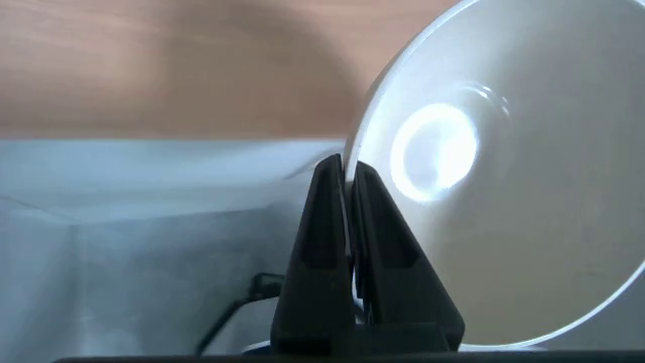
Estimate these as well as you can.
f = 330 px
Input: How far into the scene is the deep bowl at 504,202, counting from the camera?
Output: 16.9 cm.
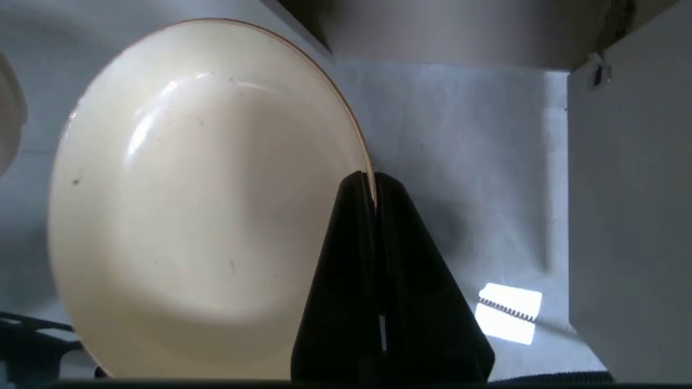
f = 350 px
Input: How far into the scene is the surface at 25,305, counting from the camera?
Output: 58.7 cm.
